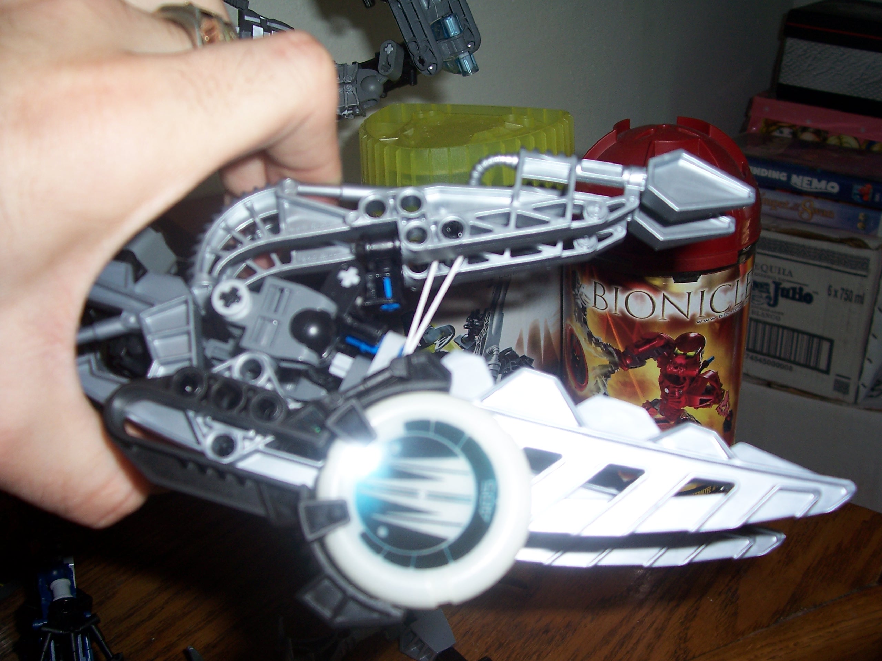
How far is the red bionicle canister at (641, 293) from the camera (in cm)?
49.6
